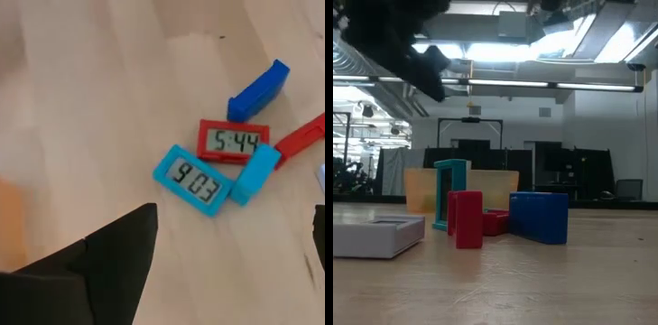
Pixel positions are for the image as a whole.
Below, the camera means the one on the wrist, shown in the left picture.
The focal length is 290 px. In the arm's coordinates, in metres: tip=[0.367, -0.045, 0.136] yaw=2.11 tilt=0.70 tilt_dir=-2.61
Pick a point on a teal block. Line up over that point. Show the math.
Teal block: at (257, 173)
Going straight down, the gripper lands at: (218, 247)
Gap right in the image ≈ 0.024 m
Gap up in the image ≈ 0.045 m
Image right, in the arm's axes = (cos(yaw), sin(yaw)) = (cos(2.11), sin(2.11)) = (-0.513, 0.858)
Image up, in the arm's axes = (-sin(yaw), cos(yaw)) = (-0.858, -0.513)
Move = gap right × image right + gap up × image up = 0.024 × (-0.513, 0.858) + 0.045 × (-0.858, -0.513) = (-0.051, -0.002) m
Goal = tip + move = (0.367, -0.045) + (-0.051, -0.002) = (0.316, -0.047) m
Length of the move = √((-0.051)² + (-0.002)²) = 0.051 m
Lined up before moving (within 0.02 m)? 0.051 ≥ 0.02, so no
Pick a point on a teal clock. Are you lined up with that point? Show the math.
Teal clock: at (192, 181)
Going straight down, the gripper lands at: (218, 247)
Gap right in the image ≈ -0.022 m
Gap up in the image ≈ 0.053 m
Image right, in the arm's axes = (cos(yaw), sin(yaw)) = (cos(2.11), sin(2.11)) = (-0.513, 0.858)
Image up, in the arm's axes = (-sin(yaw), cos(yaw)) = (-0.858, -0.513)
Move = gap right × image right + gap up × image up = -0.022 × (-0.513, 0.858) + 0.053 × (-0.858, -0.513) = (-0.034, -0.046) m
Goal = tip + move = (0.367, -0.045) + (-0.034, -0.046) = (0.333, -0.091) m
Length of the move = √((-0.034)² + (-0.046)²) = 0.057 m
Lined up (within 0.02 m)? 0.057 ≥ 0.02, so no
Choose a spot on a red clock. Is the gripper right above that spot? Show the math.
Red clock: at (232, 143)
Going straight down, the gripper lands at: (218, 247)
Gap right in the image ≈ 0.012 m
Gap up in the image ≈ 0.087 m
Image right, in the arm's axes = (cos(yaw), sin(yaw)) = (cos(2.11), sin(2.11)) = (-0.513, 0.858)
Image up, in the arm's axes = (-sin(yaw), cos(yaw)) = (-0.858, -0.513)
Move = gap right × image right + gap up × image up = 0.012 × (-0.513, 0.858) + 0.087 × (-0.858, -0.513) = (-0.081, -0.034) m
Goal = tip + move = (0.367, -0.045) + (-0.081, -0.034) = (0.286, -0.079) m
Length of the move = √((-0.081)² + (-0.034)²) = 0.088 m
Lined up (within 0.02 m)? 0.088 ≥ 0.02, so no
